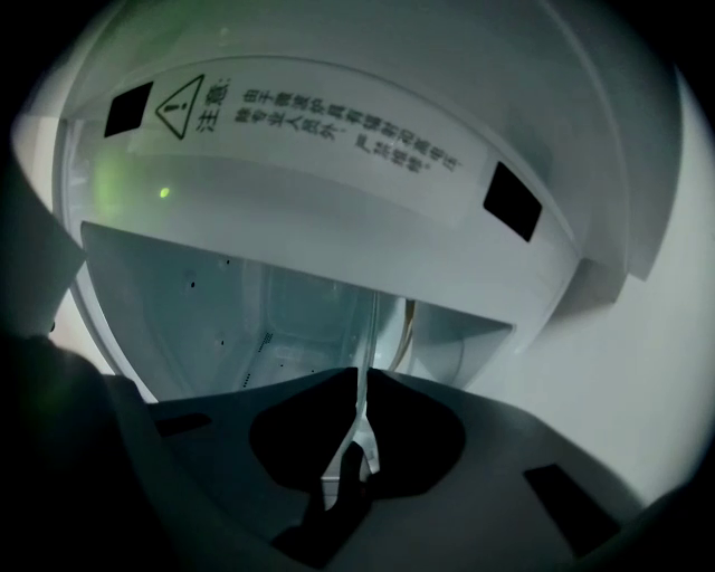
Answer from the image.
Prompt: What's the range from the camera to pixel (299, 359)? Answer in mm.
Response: about 318 millimetres

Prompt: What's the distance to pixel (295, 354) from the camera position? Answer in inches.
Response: about 12.6 inches

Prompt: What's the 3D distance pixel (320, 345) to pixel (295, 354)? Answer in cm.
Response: about 5.4 centimetres

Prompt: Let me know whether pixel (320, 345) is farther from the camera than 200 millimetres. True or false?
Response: true

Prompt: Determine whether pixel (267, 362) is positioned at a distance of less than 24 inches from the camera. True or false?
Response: true

